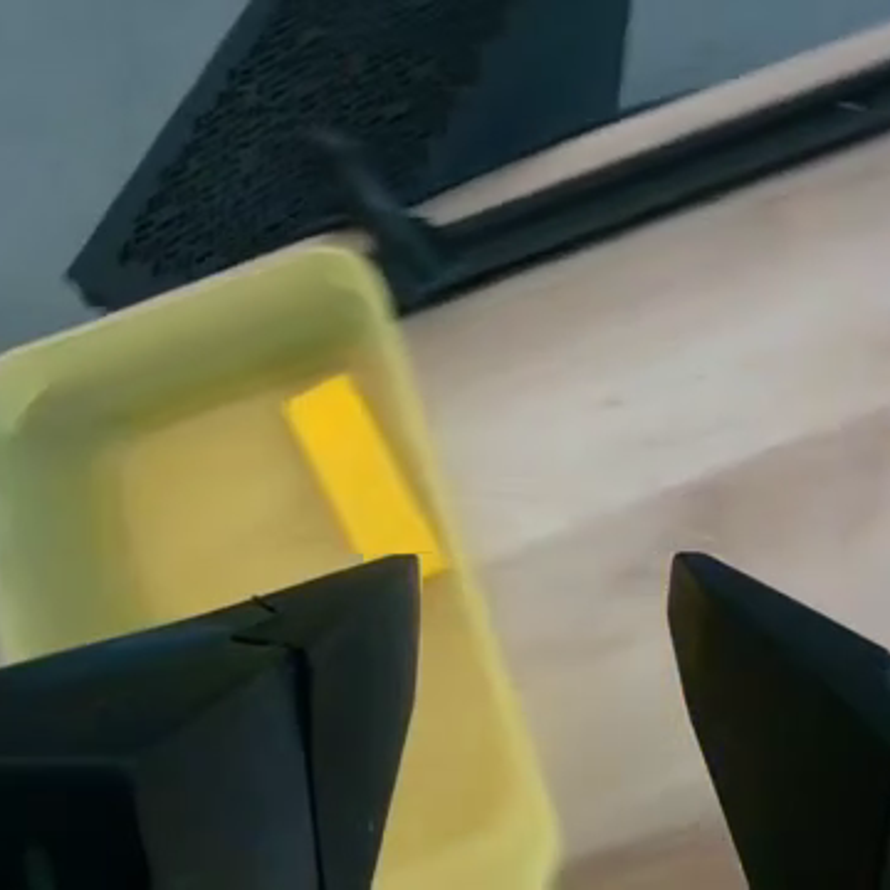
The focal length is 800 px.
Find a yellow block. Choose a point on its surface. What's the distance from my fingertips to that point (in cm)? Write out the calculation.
Where the fingertips would meet: at (544, 593), depth ~ 11.0 cm
Yellow block: at (377, 508), depth ~ 26.8 cm
Ahead = object depth - fingertip depth = 26.8 - 11.0 = 15.8 cm
Right of the fingertips ~ -4.1 cm
Down from the fingertips ~ -0.1 cm
Straight-line distance = sqrt(ahead**2 + right**2 + down**2) = sqrt(15.8**2 + (-4.1)**2 + (-0.1)**2) = 16.3 cm
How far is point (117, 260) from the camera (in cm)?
62.7
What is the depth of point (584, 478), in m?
0.281
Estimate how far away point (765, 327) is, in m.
0.289
